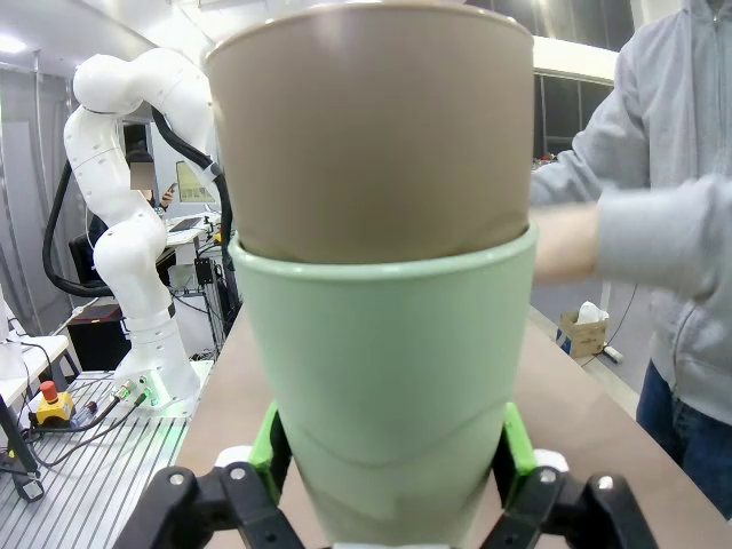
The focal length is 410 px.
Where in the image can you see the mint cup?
(389, 376)

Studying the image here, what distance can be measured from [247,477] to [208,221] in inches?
116.47

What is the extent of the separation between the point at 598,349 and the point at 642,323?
72.5 centimetres

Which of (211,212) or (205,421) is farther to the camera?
(211,212)

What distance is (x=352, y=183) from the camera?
6.7 cm

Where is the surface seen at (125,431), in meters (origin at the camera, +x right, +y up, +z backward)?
(-0.499, -0.293, -0.714)

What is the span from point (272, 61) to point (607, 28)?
745.6cm

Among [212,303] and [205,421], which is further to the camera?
[212,303]

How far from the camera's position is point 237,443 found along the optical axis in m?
0.49

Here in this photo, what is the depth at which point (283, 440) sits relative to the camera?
0.381ft

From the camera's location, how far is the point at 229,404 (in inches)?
22.91

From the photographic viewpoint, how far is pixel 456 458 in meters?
0.09

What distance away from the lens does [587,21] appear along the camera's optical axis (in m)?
4.81

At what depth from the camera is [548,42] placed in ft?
17.24

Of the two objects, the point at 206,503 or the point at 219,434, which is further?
the point at 219,434

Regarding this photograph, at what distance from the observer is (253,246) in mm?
82

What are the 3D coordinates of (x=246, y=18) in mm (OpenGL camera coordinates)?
(-1240, 2832, -3483)

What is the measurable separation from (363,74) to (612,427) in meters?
0.55
